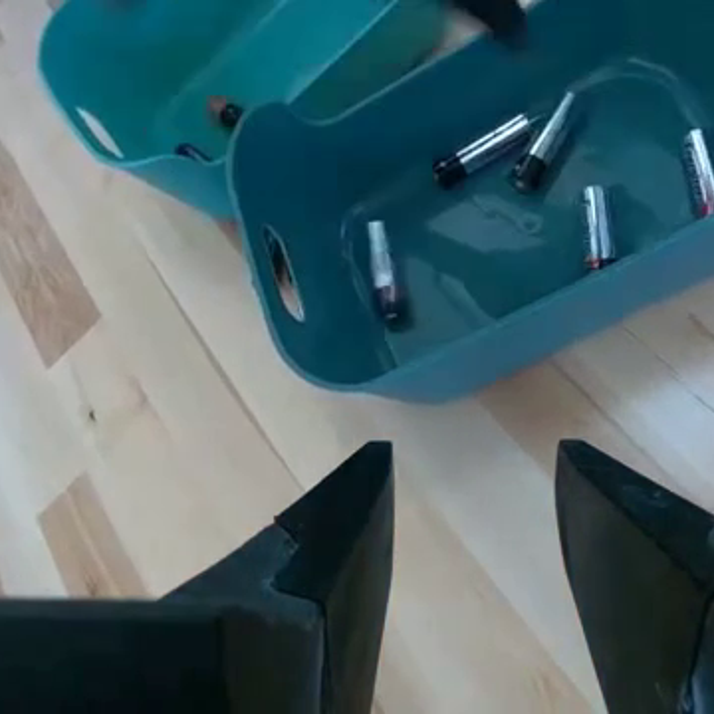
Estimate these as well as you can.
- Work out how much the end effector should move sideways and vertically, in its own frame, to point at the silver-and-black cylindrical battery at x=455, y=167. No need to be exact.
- right: 0.01 m, up: 0.04 m
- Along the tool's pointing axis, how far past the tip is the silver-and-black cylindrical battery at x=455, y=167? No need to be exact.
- roughly 0.22 m
